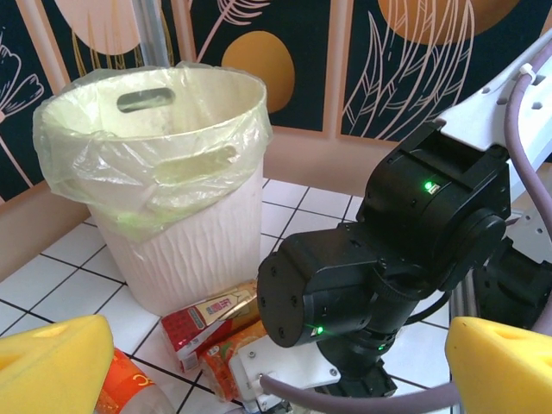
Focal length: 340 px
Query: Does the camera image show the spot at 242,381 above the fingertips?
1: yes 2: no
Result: 2
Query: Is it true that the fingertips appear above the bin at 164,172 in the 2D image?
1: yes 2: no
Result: 2
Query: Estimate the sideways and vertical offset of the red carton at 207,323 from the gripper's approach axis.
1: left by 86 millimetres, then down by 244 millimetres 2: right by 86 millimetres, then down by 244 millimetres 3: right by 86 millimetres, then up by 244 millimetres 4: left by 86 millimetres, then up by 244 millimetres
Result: 1
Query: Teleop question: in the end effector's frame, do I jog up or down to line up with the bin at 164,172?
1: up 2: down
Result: 2
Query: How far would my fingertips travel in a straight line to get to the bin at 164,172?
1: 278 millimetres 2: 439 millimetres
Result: 1
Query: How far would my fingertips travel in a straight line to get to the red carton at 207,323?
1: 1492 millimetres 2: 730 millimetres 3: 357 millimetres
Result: 3
